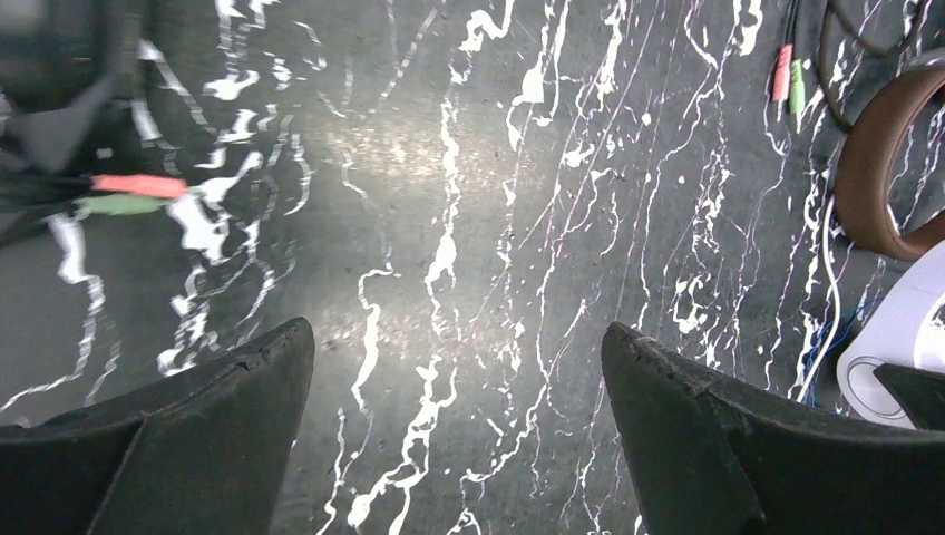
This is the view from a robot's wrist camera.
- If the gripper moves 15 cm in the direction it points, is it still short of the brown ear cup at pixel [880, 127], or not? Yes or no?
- Yes
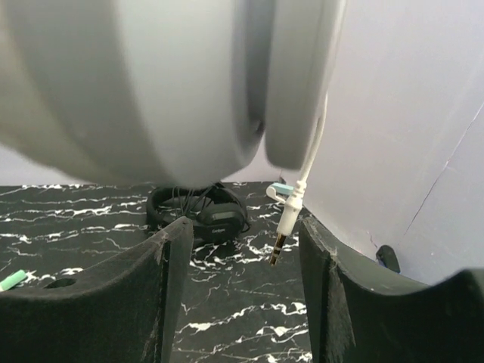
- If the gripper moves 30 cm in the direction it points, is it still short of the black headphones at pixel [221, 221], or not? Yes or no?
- No
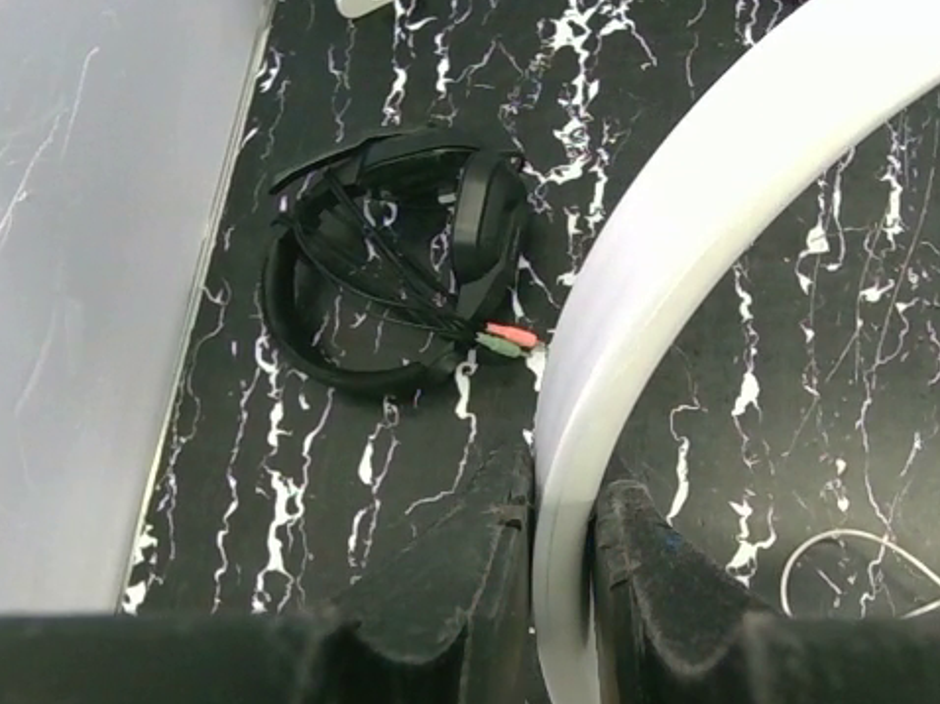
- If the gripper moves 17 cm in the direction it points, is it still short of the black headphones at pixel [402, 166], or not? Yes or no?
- Yes
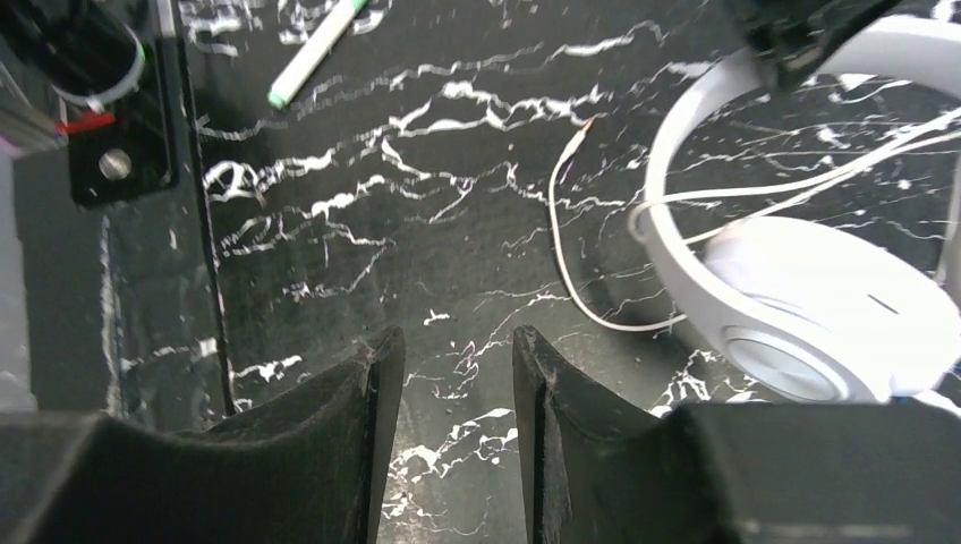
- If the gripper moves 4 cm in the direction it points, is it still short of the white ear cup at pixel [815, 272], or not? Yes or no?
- No
